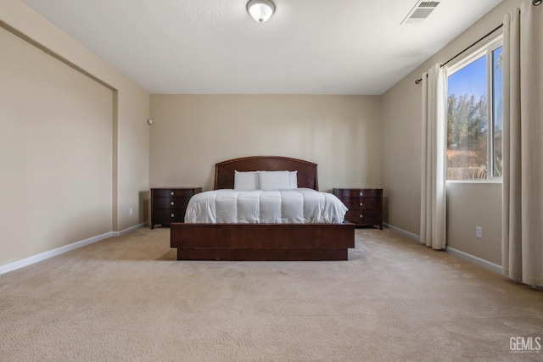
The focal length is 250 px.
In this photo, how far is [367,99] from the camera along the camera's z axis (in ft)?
15.7

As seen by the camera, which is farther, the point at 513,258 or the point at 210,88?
the point at 210,88

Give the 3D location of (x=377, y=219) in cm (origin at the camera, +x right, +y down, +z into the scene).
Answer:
(183, 67, 427)

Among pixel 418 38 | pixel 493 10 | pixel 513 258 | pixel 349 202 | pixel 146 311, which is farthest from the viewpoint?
pixel 349 202

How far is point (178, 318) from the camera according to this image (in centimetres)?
148

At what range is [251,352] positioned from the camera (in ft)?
3.90

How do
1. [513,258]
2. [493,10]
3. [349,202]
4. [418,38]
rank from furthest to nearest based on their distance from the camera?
[349,202] > [418,38] > [493,10] > [513,258]

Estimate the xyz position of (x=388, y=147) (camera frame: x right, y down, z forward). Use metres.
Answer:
(2.12, -0.60, 4.51)

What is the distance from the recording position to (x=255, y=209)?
8.74ft

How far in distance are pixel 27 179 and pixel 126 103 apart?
1981mm

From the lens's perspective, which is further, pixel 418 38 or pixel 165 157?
pixel 165 157

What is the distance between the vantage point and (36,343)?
4.07ft

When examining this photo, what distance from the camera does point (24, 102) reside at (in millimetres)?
2396

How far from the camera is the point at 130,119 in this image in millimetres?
4109

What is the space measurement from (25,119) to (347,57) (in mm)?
3646

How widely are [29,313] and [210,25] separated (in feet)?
9.13

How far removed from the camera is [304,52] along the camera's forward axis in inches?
123

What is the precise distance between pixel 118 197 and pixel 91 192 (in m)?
0.46

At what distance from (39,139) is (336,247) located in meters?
3.27

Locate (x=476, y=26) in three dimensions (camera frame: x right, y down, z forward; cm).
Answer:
(209, -157, 253)

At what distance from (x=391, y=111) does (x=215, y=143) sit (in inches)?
128

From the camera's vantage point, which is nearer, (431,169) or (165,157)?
(431,169)

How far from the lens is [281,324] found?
1.42 metres
